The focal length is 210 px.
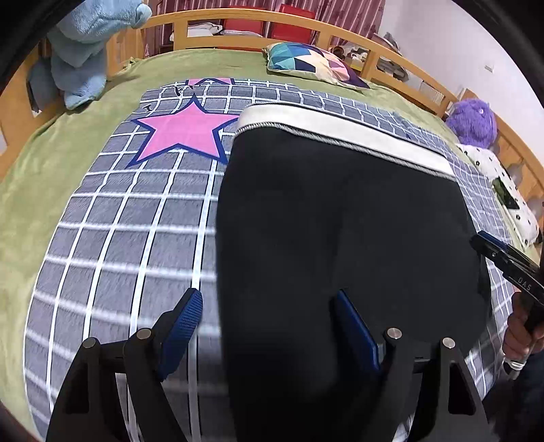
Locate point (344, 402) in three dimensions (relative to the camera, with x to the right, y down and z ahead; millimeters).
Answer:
(40, 88, 81)

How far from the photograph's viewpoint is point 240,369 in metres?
0.10

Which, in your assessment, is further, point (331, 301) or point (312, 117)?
point (312, 117)

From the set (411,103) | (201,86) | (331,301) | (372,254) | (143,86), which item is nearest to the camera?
(331,301)

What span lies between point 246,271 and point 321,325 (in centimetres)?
5.3

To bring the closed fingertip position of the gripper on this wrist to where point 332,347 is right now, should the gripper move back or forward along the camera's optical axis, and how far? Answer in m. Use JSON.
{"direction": "back", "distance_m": 0.031}

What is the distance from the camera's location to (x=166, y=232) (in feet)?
0.53

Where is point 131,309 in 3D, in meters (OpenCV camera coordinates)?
(-0.097, 0.052, 0.119)

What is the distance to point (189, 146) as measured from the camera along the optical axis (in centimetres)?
23.0

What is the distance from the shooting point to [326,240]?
0.447ft

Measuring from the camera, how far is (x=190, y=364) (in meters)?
0.11

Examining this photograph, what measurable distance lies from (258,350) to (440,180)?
271 mm

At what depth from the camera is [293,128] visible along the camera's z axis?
0.17 meters

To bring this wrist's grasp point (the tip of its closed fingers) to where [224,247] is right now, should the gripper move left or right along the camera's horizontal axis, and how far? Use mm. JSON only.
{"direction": "left", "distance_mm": 28}

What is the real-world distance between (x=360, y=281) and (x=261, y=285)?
65 mm

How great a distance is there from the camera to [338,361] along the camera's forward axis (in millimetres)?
95

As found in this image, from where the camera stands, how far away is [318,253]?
0.429 ft

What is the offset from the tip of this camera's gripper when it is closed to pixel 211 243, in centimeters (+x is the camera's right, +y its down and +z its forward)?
(-4.5, -2.9, 3.2)

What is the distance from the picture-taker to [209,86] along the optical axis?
1.008 ft

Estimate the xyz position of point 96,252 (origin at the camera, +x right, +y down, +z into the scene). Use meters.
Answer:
(-0.148, 0.013, 0.135)

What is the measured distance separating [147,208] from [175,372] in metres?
0.14

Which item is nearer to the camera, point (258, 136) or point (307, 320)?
point (307, 320)

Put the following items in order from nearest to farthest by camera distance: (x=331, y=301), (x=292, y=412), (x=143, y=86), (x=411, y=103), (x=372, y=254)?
(x=292, y=412)
(x=331, y=301)
(x=372, y=254)
(x=143, y=86)
(x=411, y=103)

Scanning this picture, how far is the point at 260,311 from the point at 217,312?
4.0 centimetres

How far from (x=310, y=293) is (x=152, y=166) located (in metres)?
0.21

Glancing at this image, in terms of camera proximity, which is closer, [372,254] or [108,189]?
[372,254]

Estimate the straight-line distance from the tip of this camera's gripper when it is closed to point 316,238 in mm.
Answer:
46
